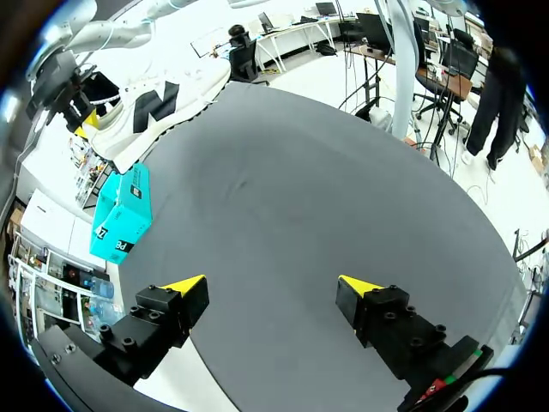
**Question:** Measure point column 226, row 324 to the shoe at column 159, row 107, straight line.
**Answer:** about 0.404 metres

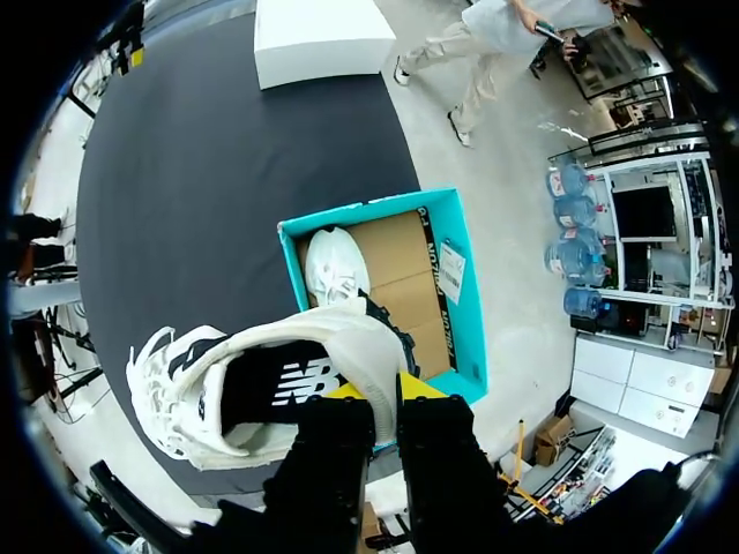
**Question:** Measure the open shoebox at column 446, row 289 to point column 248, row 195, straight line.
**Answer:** about 0.449 metres

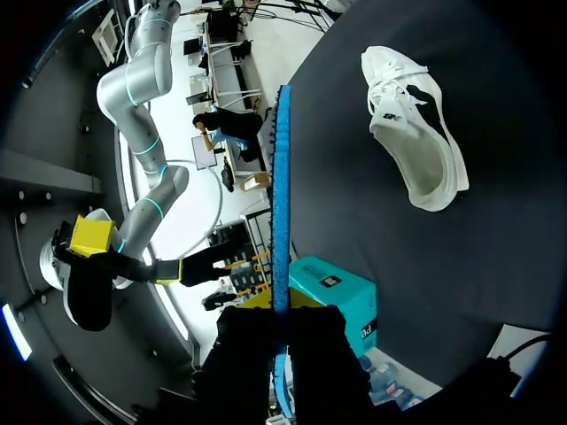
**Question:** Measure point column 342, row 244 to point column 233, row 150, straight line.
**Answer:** about 2.578 metres

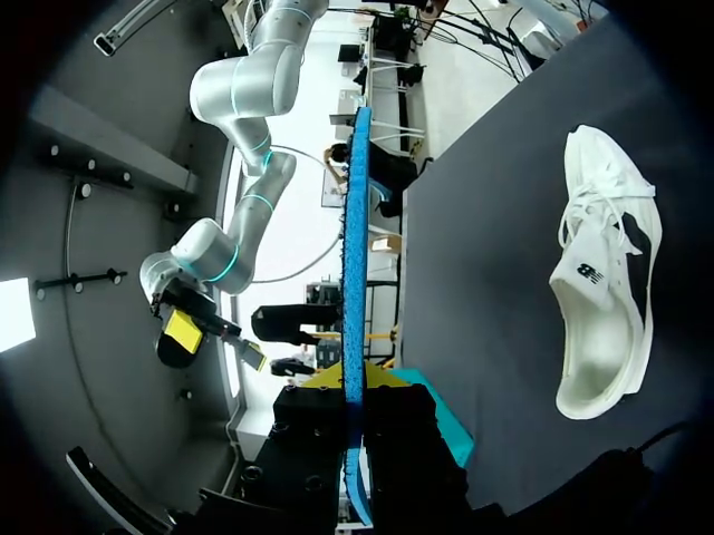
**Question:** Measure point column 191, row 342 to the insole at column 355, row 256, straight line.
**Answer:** about 0.180 metres

